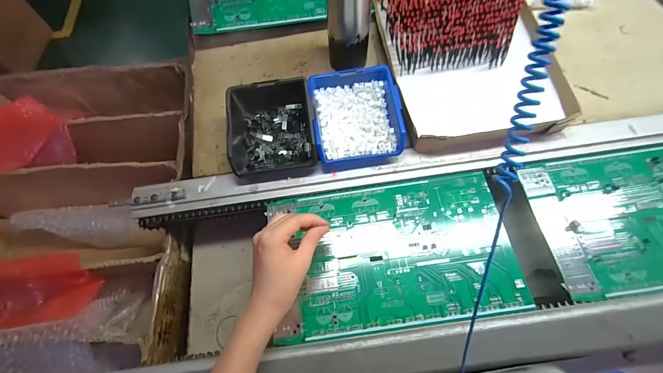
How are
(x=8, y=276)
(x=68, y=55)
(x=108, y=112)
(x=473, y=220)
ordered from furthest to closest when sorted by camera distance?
(x=68, y=55) > (x=108, y=112) > (x=8, y=276) > (x=473, y=220)

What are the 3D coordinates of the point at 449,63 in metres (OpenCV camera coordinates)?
(0.179, -0.187, 0.483)

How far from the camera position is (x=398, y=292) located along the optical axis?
1.267ft

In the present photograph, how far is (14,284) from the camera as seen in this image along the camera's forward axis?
1.578 feet

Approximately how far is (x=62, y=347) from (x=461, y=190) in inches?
22.74

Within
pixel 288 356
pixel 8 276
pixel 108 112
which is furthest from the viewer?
pixel 108 112

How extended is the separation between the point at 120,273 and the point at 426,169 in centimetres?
51.2

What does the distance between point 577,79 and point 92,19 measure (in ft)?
6.731

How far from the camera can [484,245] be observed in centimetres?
40.3

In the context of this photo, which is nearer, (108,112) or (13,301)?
(13,301)

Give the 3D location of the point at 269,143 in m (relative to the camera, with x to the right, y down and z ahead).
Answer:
(-0.094, -0.065, 0.485)

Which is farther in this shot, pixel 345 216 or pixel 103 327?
pixel 103 327

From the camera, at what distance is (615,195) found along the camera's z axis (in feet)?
1.384

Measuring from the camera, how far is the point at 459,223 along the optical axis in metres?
0.419

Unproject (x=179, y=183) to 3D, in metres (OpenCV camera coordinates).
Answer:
(-0.216, -0.005, 0.453)

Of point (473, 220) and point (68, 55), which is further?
point (68, 55)

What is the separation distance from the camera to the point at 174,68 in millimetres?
617

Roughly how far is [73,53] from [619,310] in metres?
2.182

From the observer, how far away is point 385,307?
0.380 meters

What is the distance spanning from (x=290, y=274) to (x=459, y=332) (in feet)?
0.662

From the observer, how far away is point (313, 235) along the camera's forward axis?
35.7cm

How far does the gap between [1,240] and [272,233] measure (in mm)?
654

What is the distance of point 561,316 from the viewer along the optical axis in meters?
0.355
